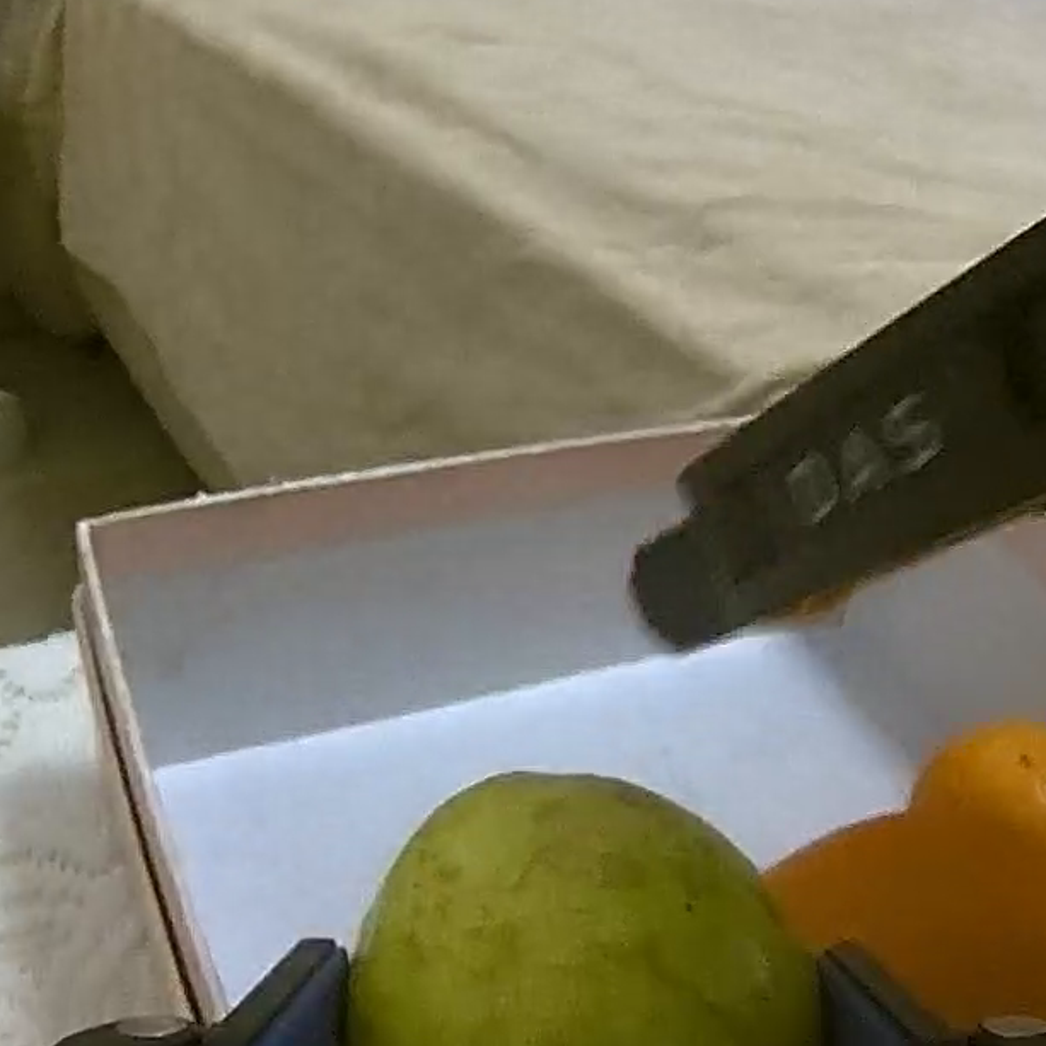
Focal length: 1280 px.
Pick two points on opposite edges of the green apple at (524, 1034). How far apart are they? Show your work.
Physical size ≈ 4.8 cm
Endpoints: (348, 1034), (818, 1034)
Apparent size = 818 - 348 = 470 px
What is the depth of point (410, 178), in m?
0.598
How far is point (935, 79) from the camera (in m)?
0.783
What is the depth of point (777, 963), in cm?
12.7
